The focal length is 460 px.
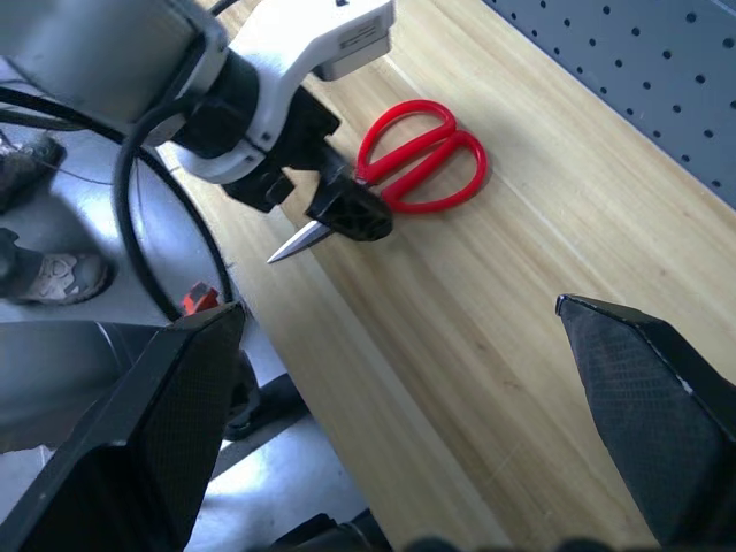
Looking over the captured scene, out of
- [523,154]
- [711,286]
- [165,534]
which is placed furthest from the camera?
[523,154]

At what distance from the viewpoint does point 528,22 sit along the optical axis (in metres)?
0.35

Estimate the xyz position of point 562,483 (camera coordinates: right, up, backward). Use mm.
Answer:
(110, -113, -246)

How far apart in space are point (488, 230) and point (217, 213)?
18.9 cm

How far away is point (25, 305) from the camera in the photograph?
1139mm

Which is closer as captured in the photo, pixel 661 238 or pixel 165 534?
pixel 165 534

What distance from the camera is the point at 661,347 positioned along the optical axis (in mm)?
72

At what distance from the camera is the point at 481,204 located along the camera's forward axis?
305mm

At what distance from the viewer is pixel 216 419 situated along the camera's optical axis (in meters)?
0.09

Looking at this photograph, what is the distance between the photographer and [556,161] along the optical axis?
310 mm

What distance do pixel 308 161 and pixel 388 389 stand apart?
0.14 metres

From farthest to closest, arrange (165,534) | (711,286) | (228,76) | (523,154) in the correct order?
(523,154) > (711,286) > (228,76) > (165,534)

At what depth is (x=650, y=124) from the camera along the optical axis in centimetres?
30.2

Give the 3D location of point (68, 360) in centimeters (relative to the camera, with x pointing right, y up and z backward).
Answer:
(-22.0, -6.3, -33.6)

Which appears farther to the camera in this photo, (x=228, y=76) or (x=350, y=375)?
(x=350, y=375)

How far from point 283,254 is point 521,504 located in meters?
0.20

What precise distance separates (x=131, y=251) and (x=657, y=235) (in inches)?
11.70

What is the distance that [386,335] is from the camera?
11.05 inches

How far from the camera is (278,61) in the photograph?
0.19 meters

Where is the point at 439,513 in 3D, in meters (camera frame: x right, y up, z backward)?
(0.043, -0.130, -0.247)

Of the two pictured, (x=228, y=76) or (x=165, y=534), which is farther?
(x=228, y=76)

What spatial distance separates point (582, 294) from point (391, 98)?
0.653ft

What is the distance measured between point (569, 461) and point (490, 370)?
64 mm
